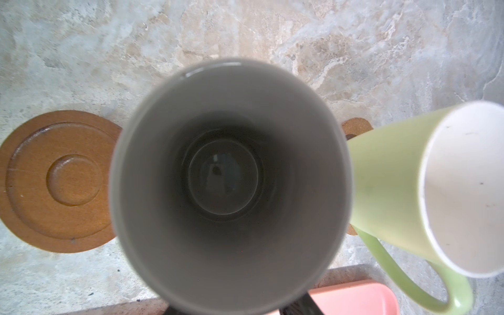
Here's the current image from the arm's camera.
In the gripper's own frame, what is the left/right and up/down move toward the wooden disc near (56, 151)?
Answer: Move 15.2 centimeters left and 3.4 centimeters up.
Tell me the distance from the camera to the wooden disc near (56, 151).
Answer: That's 14.5 centimeters.
